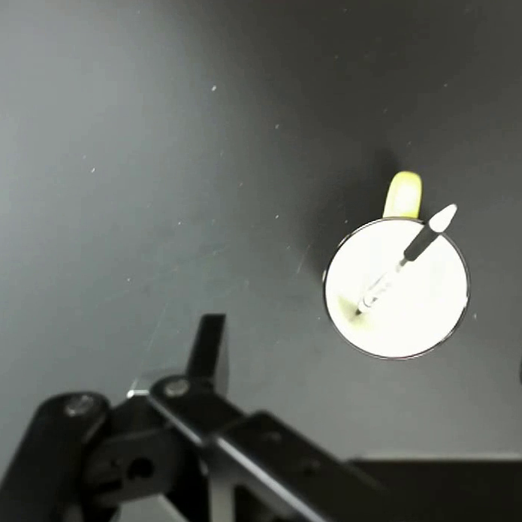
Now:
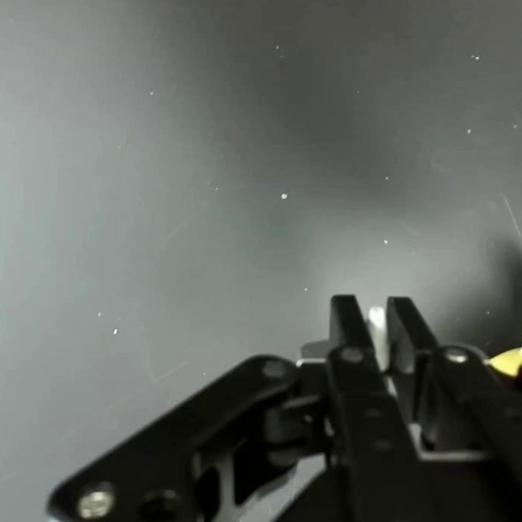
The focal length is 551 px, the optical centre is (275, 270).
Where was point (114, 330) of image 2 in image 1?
[93, 169]
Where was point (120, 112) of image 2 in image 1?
[116, 23]
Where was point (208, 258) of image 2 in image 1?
[160, 125]
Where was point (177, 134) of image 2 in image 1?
[150, 41]
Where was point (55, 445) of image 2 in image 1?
[42, 248]
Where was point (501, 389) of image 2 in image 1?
on the gripper
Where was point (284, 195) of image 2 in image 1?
[213, 87]
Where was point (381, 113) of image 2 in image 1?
[280, 39]
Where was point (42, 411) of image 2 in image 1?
[37, 222]
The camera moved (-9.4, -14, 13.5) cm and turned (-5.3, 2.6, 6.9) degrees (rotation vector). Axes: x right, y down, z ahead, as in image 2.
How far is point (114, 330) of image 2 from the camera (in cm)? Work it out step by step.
Match in image 1: (93, 169)
Lens distortion: small
Corrected for the turn = (93, 169) rotated by (5.3, -2.6, -6.9) degrees = (46, 138)
Shift in y = 138 − 330 = -192 px
Pixels from centre = 138 − 270 = -132 px
Depth = (focal length × move down − pixels from centre × move ahead) / shift = (551 × (-14) − (-132) × 13.5) / (-192) = (-7714 − (-1782)) / (-192) = -5932 / (-192) = 30.9 cm
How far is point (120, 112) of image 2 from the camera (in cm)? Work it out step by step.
Match in image 1: (116, 23)
Lens distortion: small
Corrected for the turn = (116, 23) rotated by (5.3, -2.6, -6.9) degrees = (47, -21)
Shift in y = -21 − 112 = -133 px
Pixels from centre = -21 − 270 = -291 px
Depth = (focal length × move down − pixels from centre × move ahead) / shift = (551 × (-14) − (-291) × 13.5) / (-133) = (-7714 − (-3928.5)) / (-133) = -3785.5 / (-133) = 28.5 cm
